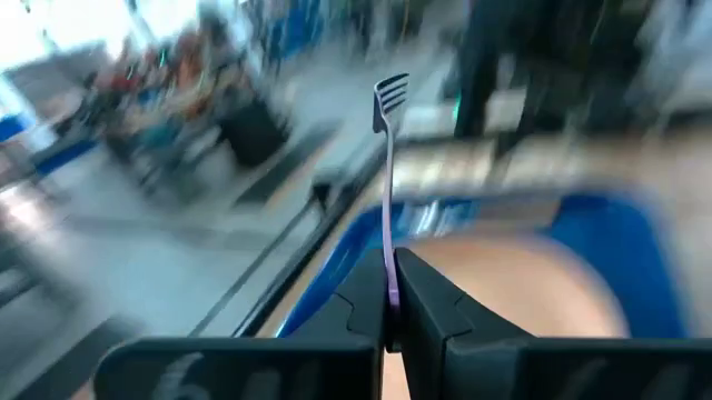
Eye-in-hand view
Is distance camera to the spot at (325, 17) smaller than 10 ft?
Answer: no
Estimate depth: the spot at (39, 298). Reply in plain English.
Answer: Estimated at 9 ft.
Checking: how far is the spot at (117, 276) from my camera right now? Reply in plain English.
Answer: Roughly 9 ft.
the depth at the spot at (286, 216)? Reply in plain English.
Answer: It's about 8 ft away.
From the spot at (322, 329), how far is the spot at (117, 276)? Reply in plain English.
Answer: Roughly 11 ft in a straight line.
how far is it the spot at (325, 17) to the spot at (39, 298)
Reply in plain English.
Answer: Roughly 16 ft.
